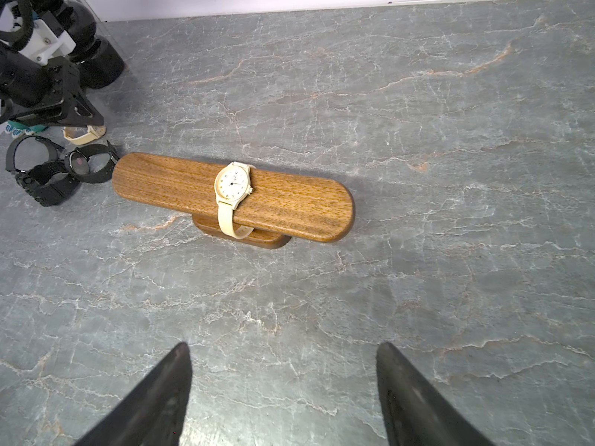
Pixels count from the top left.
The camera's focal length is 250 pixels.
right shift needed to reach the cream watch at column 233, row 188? no
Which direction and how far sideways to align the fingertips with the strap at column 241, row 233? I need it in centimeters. 4.1 centimeters left
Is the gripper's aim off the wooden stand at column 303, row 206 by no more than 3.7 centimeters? yes
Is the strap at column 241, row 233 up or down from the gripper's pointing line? down
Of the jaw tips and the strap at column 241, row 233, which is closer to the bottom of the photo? the jaw tips
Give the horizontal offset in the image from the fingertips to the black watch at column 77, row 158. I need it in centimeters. 31.7 centimeters left
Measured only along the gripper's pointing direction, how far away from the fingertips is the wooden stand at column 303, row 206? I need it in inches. 4.9 inches
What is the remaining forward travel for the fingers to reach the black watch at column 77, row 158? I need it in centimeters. 31.5 centimeters
